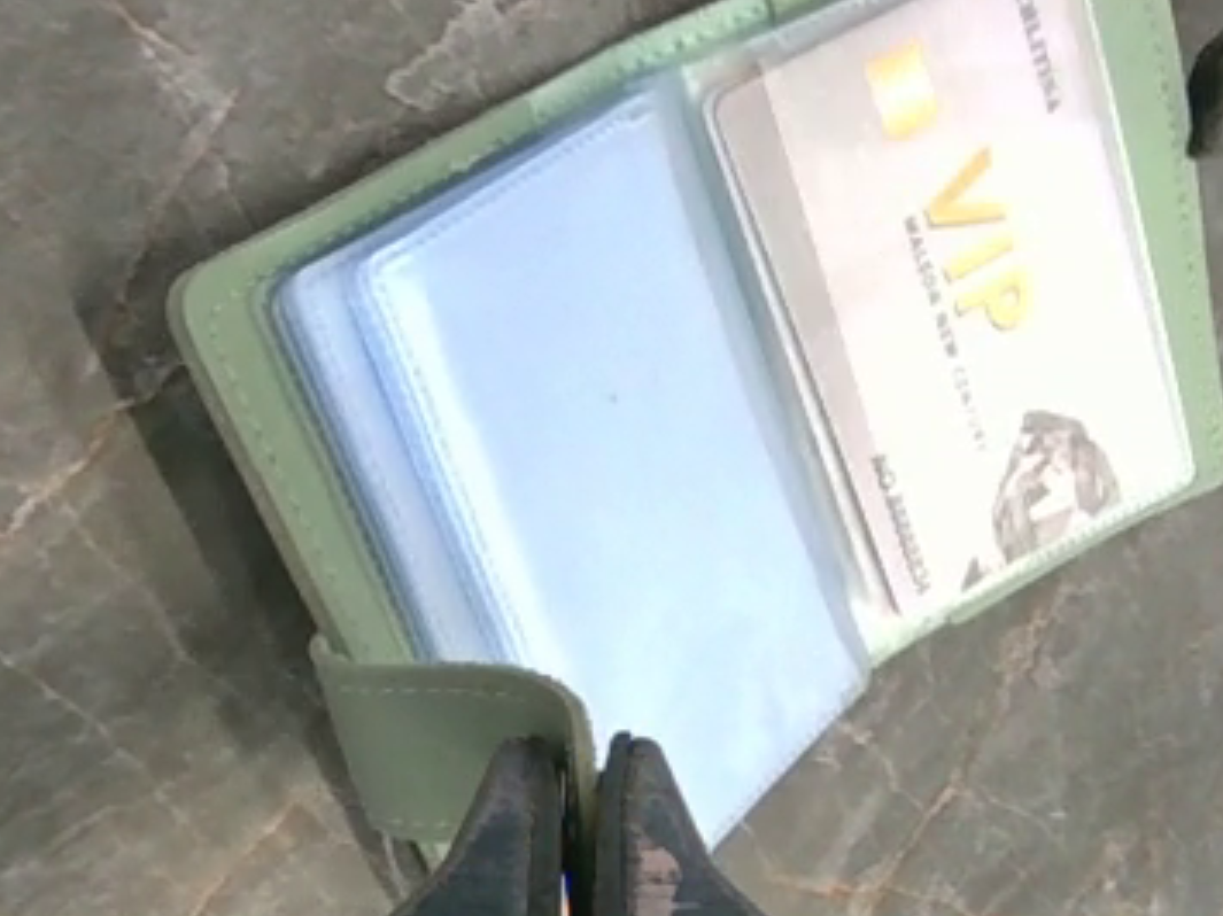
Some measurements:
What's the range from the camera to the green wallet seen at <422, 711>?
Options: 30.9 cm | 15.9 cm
15.9 cm
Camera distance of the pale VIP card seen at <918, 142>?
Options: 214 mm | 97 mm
214 mm
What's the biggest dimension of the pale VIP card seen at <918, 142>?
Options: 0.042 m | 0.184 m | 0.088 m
0.088 m
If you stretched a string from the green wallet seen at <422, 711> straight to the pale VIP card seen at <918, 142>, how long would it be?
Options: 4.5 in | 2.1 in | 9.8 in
4.5 in
